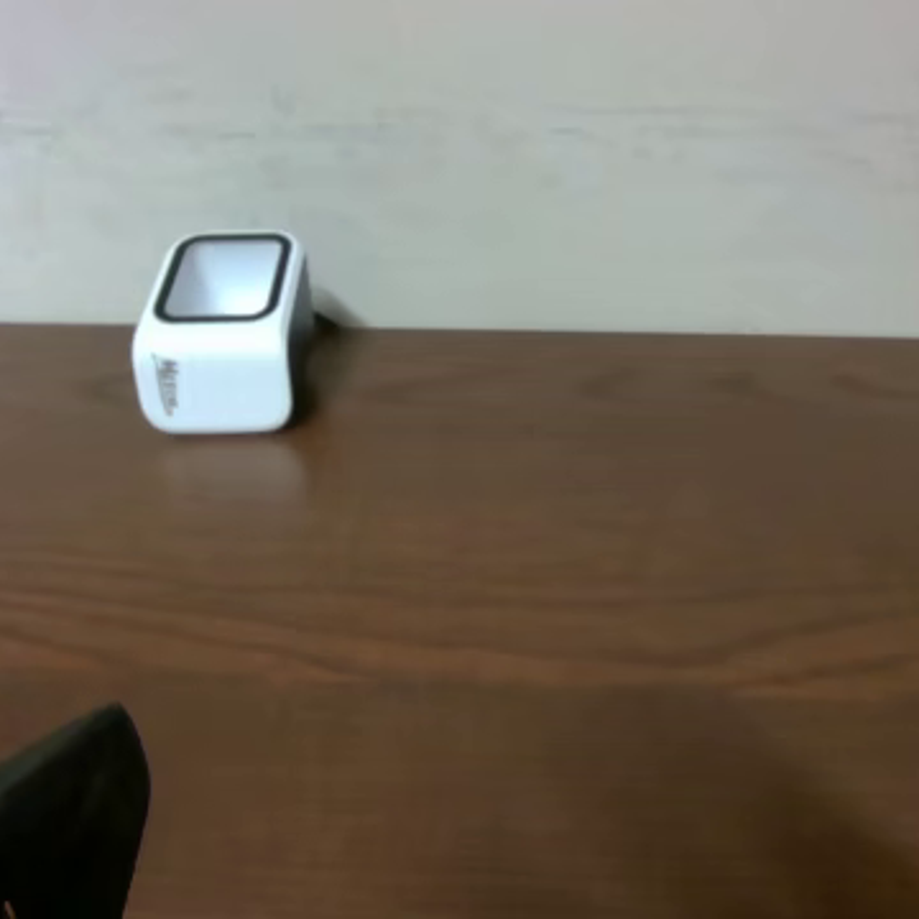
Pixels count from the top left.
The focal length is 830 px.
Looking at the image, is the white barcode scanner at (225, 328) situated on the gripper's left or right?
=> Easy: left.
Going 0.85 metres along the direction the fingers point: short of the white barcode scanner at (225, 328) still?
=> nope
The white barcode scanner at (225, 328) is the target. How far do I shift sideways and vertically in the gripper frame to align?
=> It's 0.172 metres to the left and 0.053 metres down.
